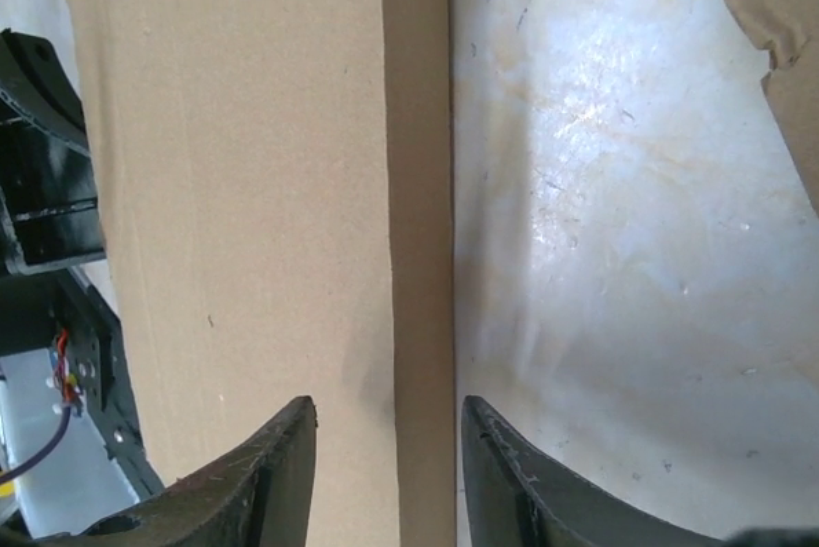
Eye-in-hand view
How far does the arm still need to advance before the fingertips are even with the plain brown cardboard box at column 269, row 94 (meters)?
0.071 meters
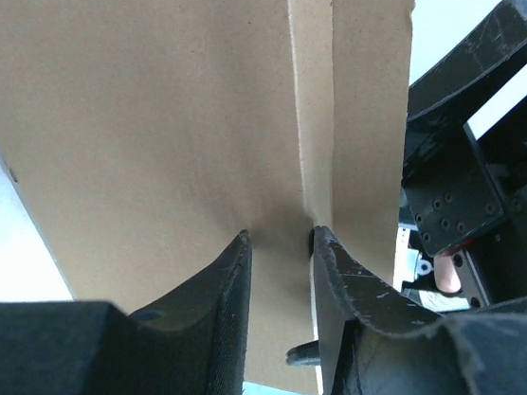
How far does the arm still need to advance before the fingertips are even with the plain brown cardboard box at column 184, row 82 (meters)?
0.021 meters
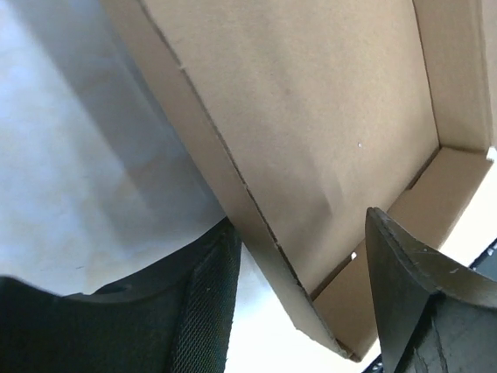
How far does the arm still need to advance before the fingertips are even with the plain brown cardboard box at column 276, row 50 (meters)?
0.037 meters
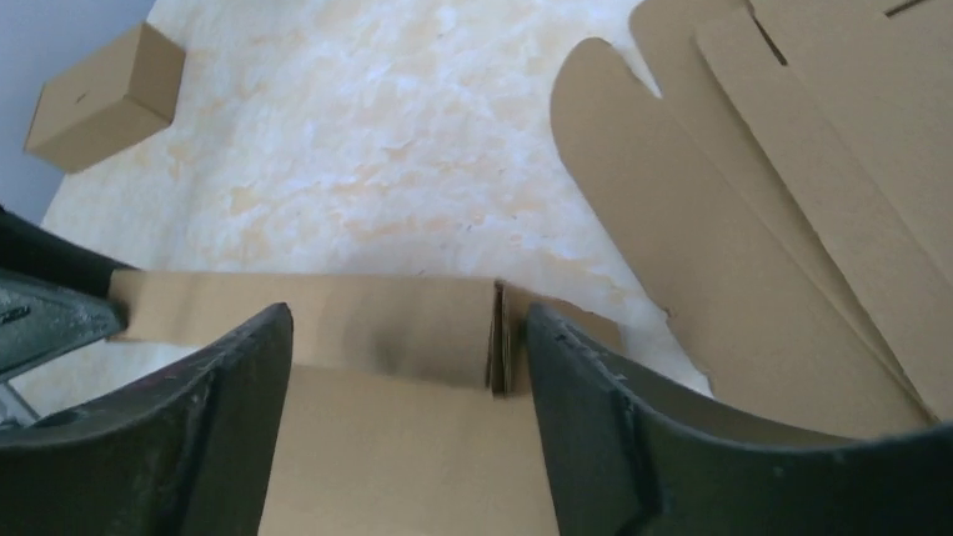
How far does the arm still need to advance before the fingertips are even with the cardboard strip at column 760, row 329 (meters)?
0.037 meters
